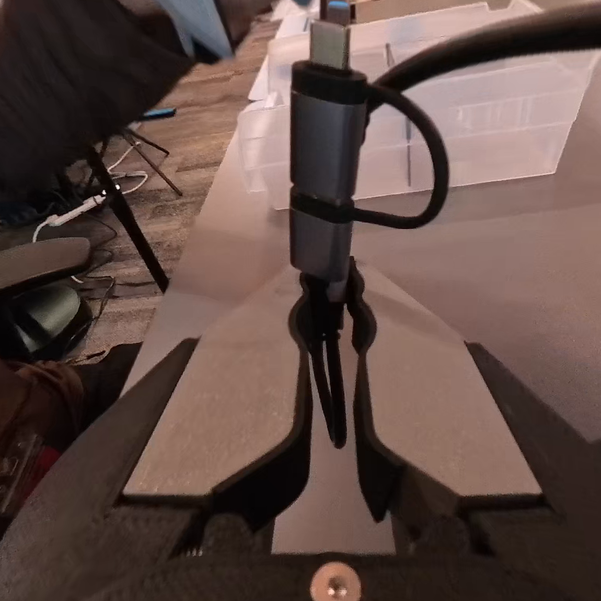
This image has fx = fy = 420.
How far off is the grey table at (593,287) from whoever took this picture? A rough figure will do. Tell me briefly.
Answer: 11 inches.
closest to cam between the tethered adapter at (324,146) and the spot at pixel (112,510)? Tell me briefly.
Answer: the spot at pixel (112,510)
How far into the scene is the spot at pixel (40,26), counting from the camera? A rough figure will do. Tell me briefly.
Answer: I'd say 11 inches.
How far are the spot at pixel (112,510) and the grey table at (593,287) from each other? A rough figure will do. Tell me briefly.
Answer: They're about 12 inches apart.
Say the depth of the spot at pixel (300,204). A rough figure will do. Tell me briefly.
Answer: It's about 4 inches away.
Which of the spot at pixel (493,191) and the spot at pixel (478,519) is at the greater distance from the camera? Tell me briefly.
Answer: The spot at pixel (493,191), by depth.
